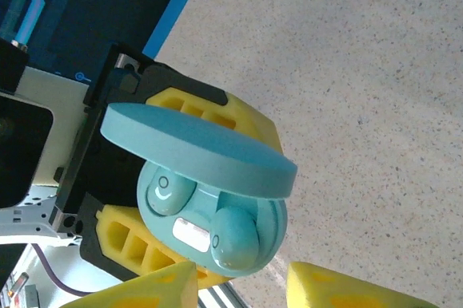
the earbud at column 234, row 239 depth (from camera): 10 cm
